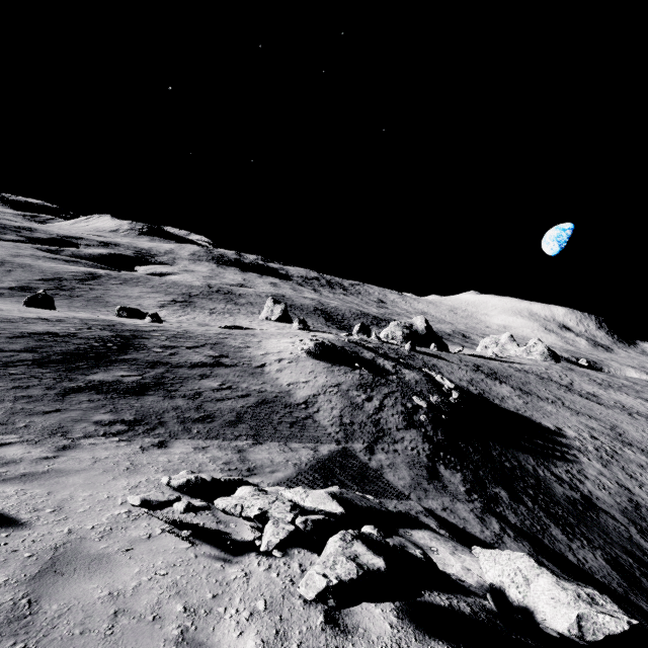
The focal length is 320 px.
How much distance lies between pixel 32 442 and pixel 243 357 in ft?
46.5

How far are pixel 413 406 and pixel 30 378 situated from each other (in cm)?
1870

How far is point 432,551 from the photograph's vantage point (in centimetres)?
441

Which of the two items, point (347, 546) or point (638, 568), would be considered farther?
point (638, 568)

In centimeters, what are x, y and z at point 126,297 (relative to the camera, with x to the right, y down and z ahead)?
(-3608, -489, 5906)

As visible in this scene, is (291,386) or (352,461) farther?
(291,386)

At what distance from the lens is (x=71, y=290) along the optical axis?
54.1 meters

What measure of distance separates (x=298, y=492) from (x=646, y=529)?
19.8 m

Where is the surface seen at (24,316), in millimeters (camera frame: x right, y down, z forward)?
(-16074, -408, 17406)

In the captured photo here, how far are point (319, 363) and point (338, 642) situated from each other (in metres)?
20.0

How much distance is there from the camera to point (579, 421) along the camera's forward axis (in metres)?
32.2

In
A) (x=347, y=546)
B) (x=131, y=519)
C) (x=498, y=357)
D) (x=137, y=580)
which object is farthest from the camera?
(x=498, y=357)

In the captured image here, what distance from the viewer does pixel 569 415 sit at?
33688 mm

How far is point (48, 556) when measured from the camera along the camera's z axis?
3.64 m

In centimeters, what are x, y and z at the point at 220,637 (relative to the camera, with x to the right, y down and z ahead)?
(-101, 304, 314)

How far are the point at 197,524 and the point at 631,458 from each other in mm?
33337

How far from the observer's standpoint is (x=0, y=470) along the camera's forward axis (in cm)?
536

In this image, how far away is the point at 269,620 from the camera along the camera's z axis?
3344mm

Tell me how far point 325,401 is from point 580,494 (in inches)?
556

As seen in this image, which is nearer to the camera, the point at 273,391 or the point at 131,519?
the point at 131,519

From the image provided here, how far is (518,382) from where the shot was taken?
45.3 m

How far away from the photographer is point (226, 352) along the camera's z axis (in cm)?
2117

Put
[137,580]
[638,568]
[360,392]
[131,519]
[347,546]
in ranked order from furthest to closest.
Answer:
1. [360,392]
2. [638,568]
3. [131,519]
4. [137,580]
5. [347,546]
